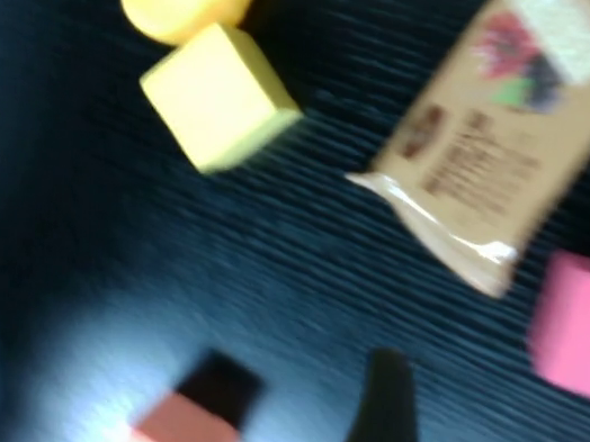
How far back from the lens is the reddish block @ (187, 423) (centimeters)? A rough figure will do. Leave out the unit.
27
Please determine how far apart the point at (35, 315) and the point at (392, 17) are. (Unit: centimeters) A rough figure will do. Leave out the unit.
20
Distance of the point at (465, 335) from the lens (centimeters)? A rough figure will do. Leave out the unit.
26
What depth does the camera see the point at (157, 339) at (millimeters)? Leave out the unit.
289
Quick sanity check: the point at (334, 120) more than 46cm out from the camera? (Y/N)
N
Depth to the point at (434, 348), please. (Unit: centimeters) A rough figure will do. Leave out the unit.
26
